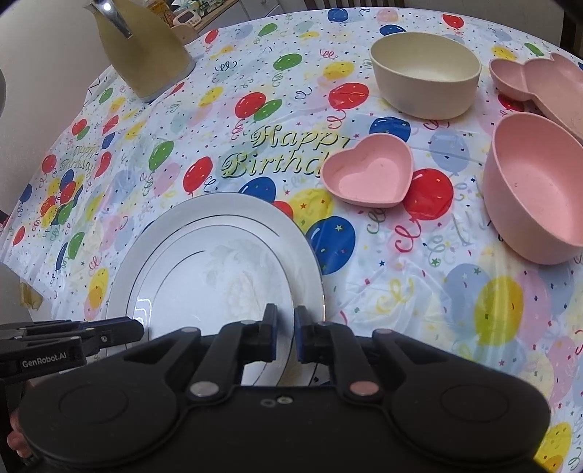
Operator: From the camera, how far is the smaller plate at (204, 291)?
a) 378 millimetres
b) 1496 millimetres
c) 752 millimetres
d) 190 millimetres
Robot: d) 190 millimetres
Operator: Is the camera closer to the cream bowl at (424, 80) than to the beige jug at (142, 50)?
a) No
b) Yes
Robot: b) Yes
Operator: depth check: the pink heart-shaped dish at (368, 174) beyond point (436, 317)?
a) No
b) Yes
Robot: b) Yes
Operator: depth of the larger plate at (218, 203)
a) 200 millimetres
b) 325 millimetres
Robot: a) 200 millimetres
Operator: Which one is less deep in the scene, point (298, 194) or point (343, 309)?
a) point (298, 194)
b) point (343, 309)
Robot: b) point (343, 309)
Operator: Can you tell how far point (223, 348) is from the camera?
a) 79 millimetres
b) 173 millimetres
Robot: a) 79 millimetres
Operator: Let me check the distance from the larger plate at (218, 203) to the cream bowl at (424, 80).
a) 128 millimetres
b) 197 millimetres
Robot: b) 197 millimetres
